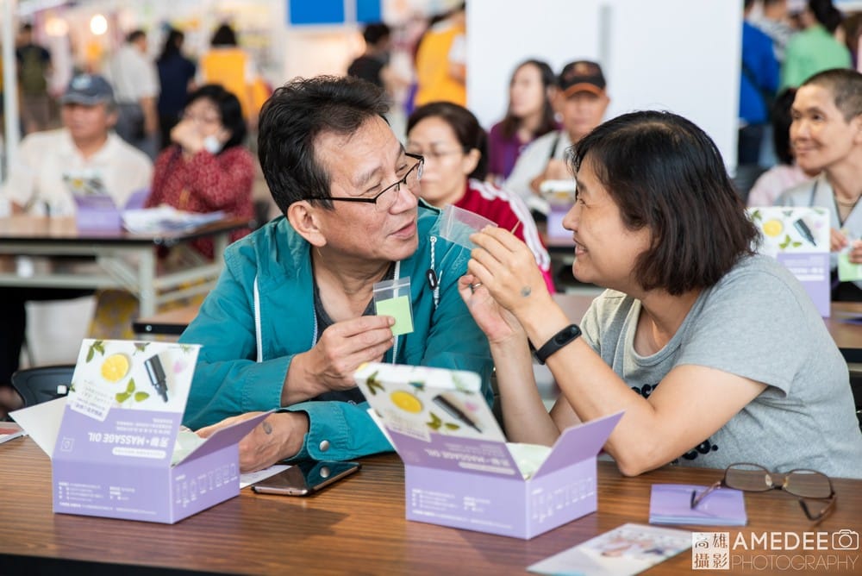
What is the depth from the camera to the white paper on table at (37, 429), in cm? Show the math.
Edge pixels: (49, 400), (49, 457)
True size across the line of sight ≈ 8.6 cm
Size in pixels = 457 - 400 = 57 px
Focal length ≈ 1080 px
Depth = focal length · true size / size in pixels = 1080 · 8.6 / 57 = 162.9 cm
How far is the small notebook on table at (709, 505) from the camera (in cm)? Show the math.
Edge pixels: (649, 504), (745, 506)
True size across the line of sight ≈ 13.1 cm
Size in pixels = √((745 - 649)² + (506 - 504)²) = 96 px
Depth = focal length · true size / size in pixels = 1080 · 13.1 / 96 = 147.4 cm
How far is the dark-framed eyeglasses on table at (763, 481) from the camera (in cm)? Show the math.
Edge pixels: (693, 492), (835, 507)
True size across the line of sight ≈ 20.5 cm
Size in pixels = √((835 - 693)² + (507 - 492)²) = 143 px
Depth = focal length · true size / size in pixels = 1080 · 20.5 / 143 = 154.8 cm
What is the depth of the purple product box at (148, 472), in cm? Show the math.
Edge pixels: (51, 462), (239, 470)
True size across the line of sight ≈ 26.3 cm
Size in pixels = √((239 - 51)² + (470 - 462)²) = 188 px
Depth = focal length · true size / size in pixels = 1080 · 26.3 / 188 = 151.1 cm
